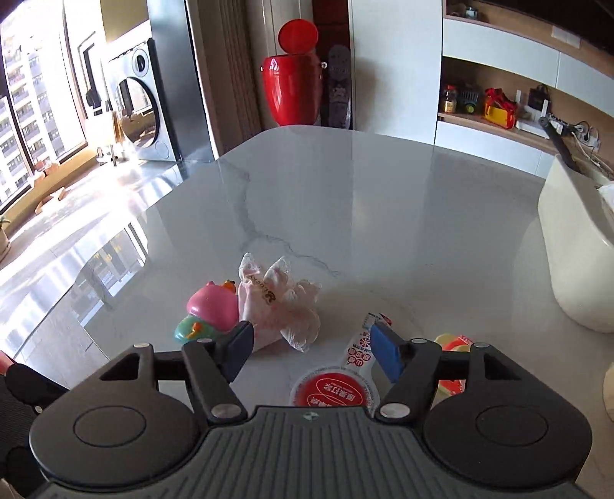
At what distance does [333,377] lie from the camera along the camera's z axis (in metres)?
0.214

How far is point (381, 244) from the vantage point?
33.1 cm

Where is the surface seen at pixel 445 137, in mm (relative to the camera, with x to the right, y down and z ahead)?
(647, -589, 1180)

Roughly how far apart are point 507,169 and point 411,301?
14.04 inches

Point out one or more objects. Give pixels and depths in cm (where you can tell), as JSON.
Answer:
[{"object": "red vase", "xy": [292, 88], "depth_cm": 102.0}, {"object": "pink-and-teal toy", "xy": [211, 311], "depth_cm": 22.9}, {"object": "white container", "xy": [576, 261]}, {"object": "pink lacy cloth", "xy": [280, 307], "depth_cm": 21.5}, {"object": "red-lidded jelly cup", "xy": [330, 392], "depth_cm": 20.3}, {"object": "yellow-and-red toy", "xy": [453, 346]}]

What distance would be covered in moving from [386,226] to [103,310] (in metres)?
0.409

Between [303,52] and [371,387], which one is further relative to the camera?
[303,52]

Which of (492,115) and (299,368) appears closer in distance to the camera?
(299,368)

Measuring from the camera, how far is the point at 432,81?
3.375 ft

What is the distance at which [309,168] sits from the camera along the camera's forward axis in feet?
1.626

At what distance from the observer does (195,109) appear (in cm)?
121.6

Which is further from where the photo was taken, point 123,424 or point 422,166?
point 422,166

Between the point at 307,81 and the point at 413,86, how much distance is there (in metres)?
0.506

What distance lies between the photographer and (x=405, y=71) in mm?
1059

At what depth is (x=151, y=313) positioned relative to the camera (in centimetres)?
31.1

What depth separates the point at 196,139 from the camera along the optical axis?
136.6 centimetres

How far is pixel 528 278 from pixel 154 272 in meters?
0.480

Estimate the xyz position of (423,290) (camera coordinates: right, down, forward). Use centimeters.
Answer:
(11.4, 3.1, 27.4)
